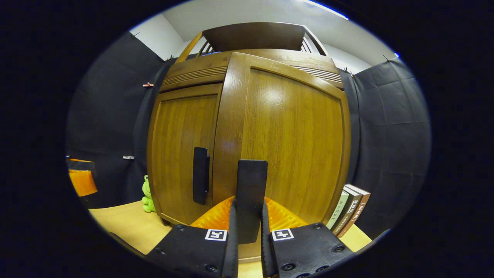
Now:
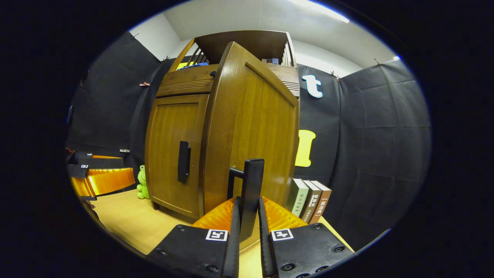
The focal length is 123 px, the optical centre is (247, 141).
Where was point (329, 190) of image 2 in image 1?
[367, 194]
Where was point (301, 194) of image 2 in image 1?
[341, 201]
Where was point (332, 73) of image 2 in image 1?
[345, 69]
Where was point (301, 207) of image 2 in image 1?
[339, 214]
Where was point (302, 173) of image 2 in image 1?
hidden
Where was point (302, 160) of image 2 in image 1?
hidden
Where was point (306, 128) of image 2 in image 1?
hidden
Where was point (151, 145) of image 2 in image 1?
[154, 152]
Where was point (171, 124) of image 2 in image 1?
[180, 124]
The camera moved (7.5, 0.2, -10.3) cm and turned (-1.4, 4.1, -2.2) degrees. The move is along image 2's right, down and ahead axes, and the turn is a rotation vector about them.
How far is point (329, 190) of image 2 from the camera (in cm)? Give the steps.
In image 1: (367, 194)
Lens distortion: too large to triangulate
Estimated depth ≈ 36.6 cm
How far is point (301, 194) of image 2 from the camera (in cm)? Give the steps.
In image 1: (341, 201)
Lens distortion: too large to triangulate
Estimated depth ≈ 41.9 cm
